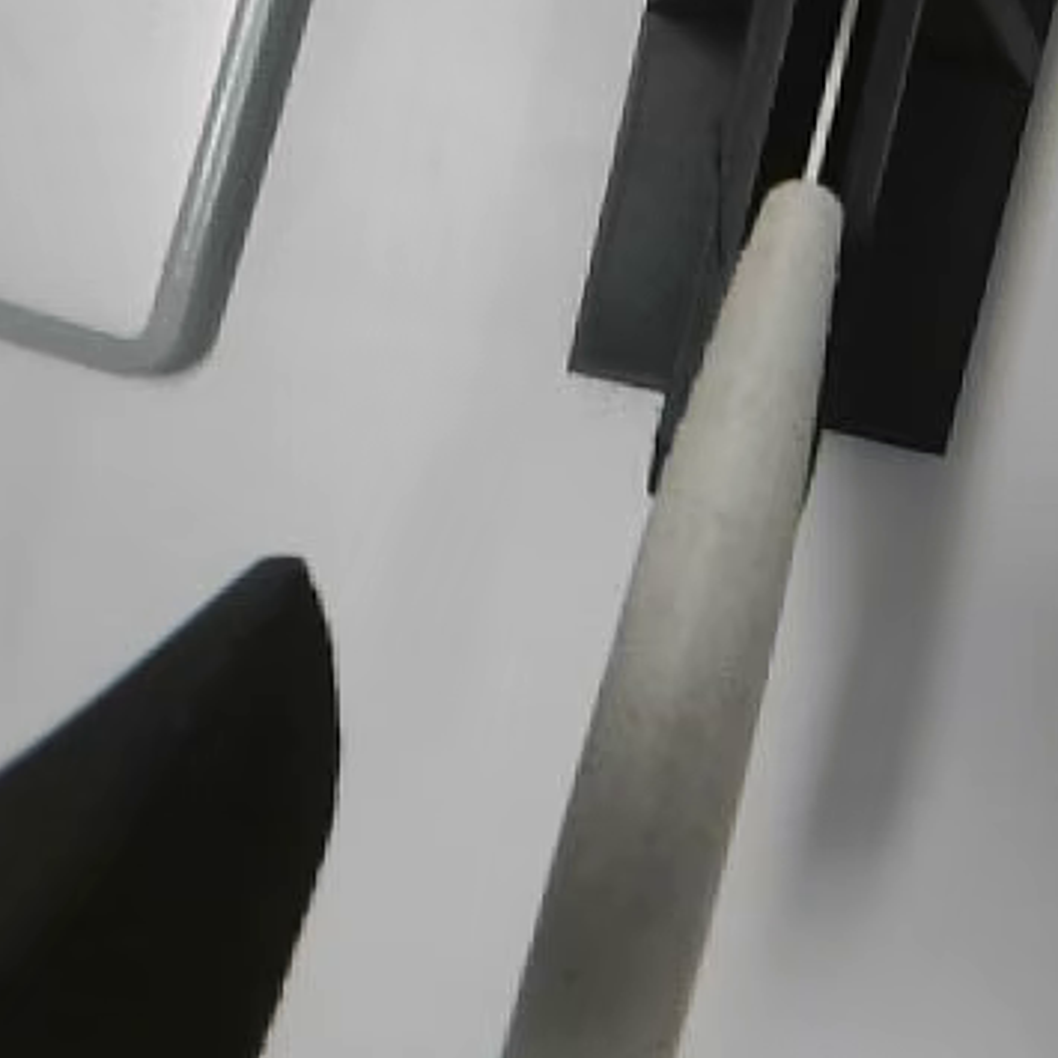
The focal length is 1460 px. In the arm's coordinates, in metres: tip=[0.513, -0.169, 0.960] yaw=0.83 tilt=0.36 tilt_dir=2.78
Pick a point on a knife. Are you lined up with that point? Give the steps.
Knife: pixel (680, 746)
Going straight down, the gripper lands at: (754, 568)
Offset right in the picture: about -0.007 m
Offset up in the picture: about -0.019 m
Picture right, in the arm's axes = (cos(yaw), sin(yaw)) = (cos(0.83), sin(0.83)) = (0.675, 0.738)
Picture up, in the arm's axes = (-sin(yaw), cos(yaw)) = (-0.738, 0.675)
Move = offset right * picture right + offset up * picture up = -0.007 * (0.675, 0.738) + (-0.019) * (-0.738, 0.675) = (0.009, -0.018) m
Goal = tip + move = (0.513, -0.169) + (0.009, -0.018) = (0.522, -0.187) m
Length of the move = sqrt(0.009^2 + (-0.018)^2) = 0.02012 m
Lined up (within 0.02 m)? 0.02012 >= 0.02, so no
